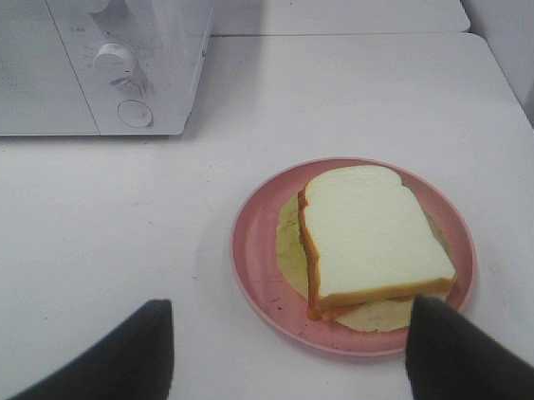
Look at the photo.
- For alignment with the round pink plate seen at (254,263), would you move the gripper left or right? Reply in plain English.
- To center on the round pink plate seen at (254,263), the arm must translate left.
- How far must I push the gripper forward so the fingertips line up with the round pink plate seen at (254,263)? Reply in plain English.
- Along the gripper's pointing direction, the round pink plate seen at (254,263) lies ahead of the fingertips by 269 mm.
